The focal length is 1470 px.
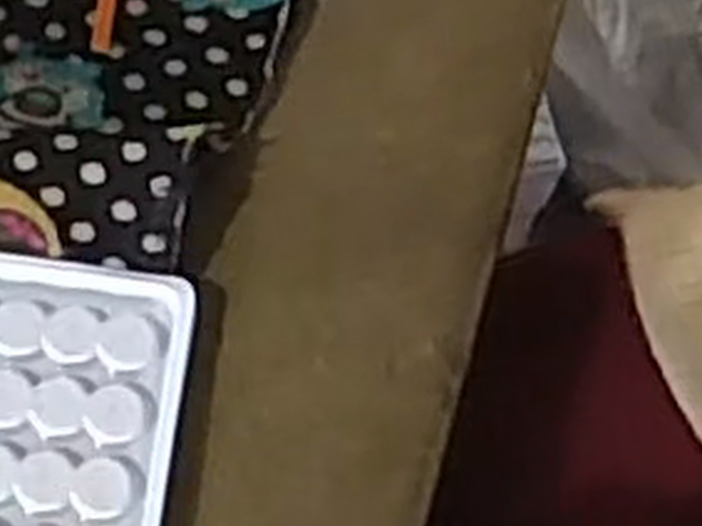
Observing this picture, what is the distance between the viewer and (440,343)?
32.5 cm

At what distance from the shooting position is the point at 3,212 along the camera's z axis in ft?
1.006

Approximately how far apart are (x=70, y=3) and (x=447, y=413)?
13.1 cm

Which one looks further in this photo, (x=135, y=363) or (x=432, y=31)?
(x=432, y=31)

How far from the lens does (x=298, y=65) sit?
0.352m

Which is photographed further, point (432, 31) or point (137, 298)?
point (432, 31)

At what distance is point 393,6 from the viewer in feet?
1.191

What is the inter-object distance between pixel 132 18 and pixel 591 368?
184 millimetres

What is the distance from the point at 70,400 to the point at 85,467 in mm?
15

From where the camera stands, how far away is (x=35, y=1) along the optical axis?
0.346m

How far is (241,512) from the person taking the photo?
305 millimetres

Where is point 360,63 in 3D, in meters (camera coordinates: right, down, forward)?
(0.002, -0.048, 0.356)

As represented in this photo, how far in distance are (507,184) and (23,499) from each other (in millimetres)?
133

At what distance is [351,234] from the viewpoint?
1.098 feet

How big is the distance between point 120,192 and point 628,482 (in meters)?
0.179

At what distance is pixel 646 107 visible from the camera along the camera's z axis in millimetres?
936

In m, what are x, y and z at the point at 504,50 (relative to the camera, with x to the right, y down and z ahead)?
(0.037, -0.051, 0.361)

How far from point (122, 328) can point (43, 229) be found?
0.088 feet

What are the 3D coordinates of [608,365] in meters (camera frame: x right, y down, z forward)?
(0.077, 0.031, 0.449)

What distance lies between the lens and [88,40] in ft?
1.126

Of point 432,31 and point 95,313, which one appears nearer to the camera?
point 95,313
